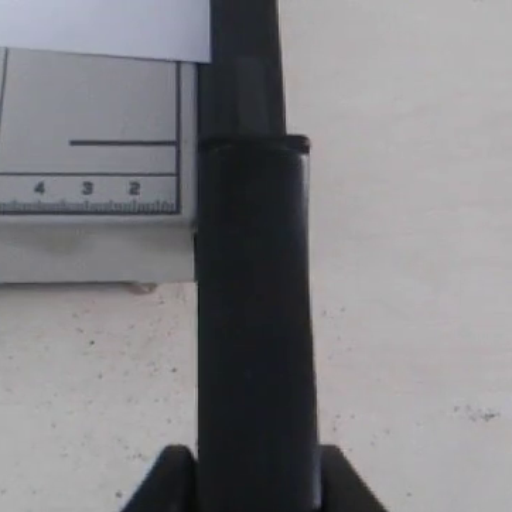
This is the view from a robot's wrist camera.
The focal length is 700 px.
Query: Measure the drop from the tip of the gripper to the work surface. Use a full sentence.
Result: To bring its tips level with the work surface, the hand must descend 1.9 inches.
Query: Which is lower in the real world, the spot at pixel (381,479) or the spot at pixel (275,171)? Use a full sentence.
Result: The one that's lower is the spot at pixel (381,479).
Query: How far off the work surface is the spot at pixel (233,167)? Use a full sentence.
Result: The spot at pixel (233,167) is 3.0 inches above the work surface.
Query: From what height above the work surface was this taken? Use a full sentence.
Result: The camera is 6.7 inches above the work surface.
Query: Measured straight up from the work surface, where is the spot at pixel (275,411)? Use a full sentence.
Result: The spot at pixel (275,411) is 3.0 inches above the work surface.
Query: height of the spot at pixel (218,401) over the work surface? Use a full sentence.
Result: Measured up from the work surface, the spot at pixel (218,401) is at 2.9 inches.
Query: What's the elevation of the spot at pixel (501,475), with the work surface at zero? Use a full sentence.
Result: The spot at pixel (501,475) is 0.0 inches above the work surface.
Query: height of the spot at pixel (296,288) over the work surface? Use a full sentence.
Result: Measured up from the work surface, the spot at pixel (296,288) is at 3.0 inches.
